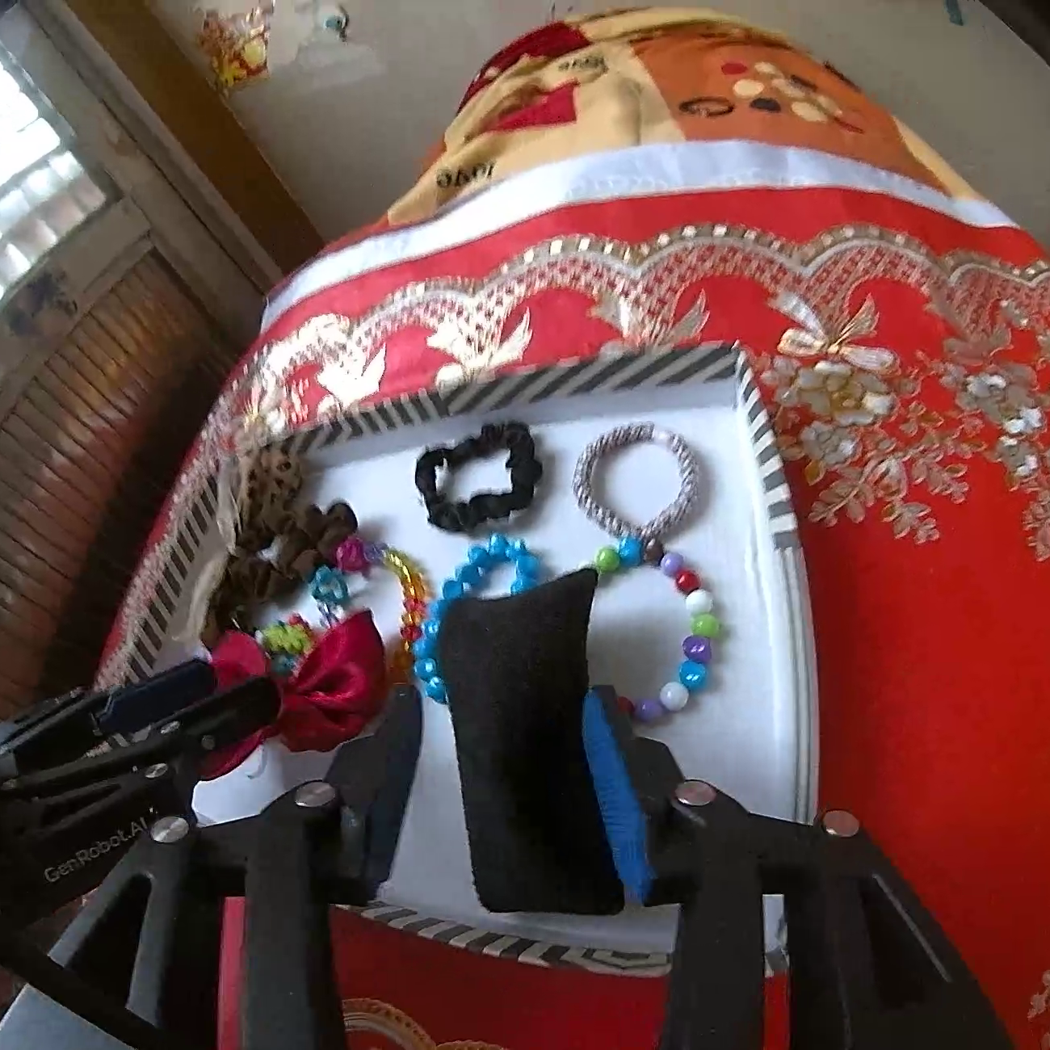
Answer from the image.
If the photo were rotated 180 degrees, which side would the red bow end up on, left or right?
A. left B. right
B
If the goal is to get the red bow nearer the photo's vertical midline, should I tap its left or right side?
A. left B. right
A
